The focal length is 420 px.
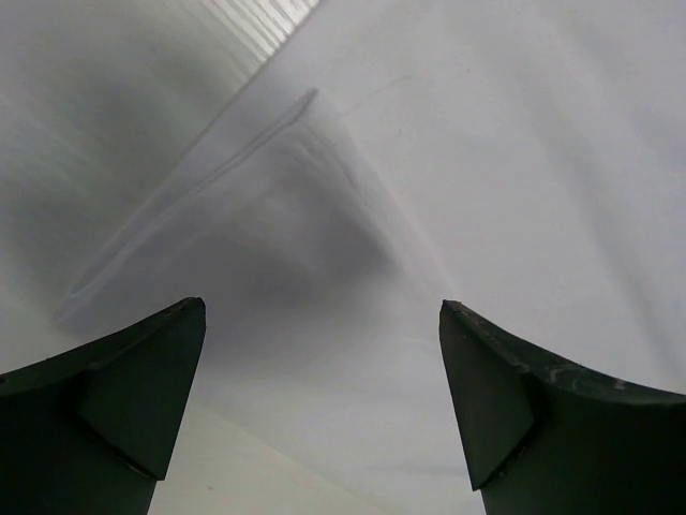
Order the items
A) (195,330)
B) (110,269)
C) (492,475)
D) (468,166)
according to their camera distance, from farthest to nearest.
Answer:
(468,166) → (110,269) → (195,330) → (492,475)

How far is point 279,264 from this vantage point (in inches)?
7.37

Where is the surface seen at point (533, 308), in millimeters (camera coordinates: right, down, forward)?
(112, 27, 237)

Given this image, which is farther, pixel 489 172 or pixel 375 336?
pixel 375 336

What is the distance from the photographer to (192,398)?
0.205 m

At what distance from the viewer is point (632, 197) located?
0.222 meters

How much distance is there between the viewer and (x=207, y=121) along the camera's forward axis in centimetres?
15.6

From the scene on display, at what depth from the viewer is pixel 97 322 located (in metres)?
0.177

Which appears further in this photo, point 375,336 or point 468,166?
point 375,336

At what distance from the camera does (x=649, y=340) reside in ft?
0.906

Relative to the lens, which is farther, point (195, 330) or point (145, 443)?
point (195, 330)

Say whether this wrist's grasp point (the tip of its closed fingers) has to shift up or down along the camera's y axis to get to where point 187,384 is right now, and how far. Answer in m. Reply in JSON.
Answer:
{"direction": "down", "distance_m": 0.022}

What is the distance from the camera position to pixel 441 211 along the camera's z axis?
0.644ft

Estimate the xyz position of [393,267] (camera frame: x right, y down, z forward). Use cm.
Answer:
(2.8, 0.3, 20.3)

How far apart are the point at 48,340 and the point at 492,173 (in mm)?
208

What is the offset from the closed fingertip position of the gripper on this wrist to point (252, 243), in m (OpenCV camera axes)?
(-0.030, -0.025, 0.030)

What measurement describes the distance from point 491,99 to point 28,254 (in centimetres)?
19.8

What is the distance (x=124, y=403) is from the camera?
0.095 metres

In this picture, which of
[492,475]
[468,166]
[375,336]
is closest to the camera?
[492,475]

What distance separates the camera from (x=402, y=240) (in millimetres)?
198

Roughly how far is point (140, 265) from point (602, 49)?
21.9cm

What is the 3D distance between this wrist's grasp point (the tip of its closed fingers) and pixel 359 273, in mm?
54

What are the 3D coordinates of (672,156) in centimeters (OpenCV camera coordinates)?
(17.6, -5.5, 21.7)

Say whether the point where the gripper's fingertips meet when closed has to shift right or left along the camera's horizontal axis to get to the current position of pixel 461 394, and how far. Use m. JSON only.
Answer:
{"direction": "right", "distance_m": 0.042}

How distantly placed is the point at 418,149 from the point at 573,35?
0.081 m

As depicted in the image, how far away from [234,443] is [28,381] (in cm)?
16.6

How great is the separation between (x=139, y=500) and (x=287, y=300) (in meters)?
0.105
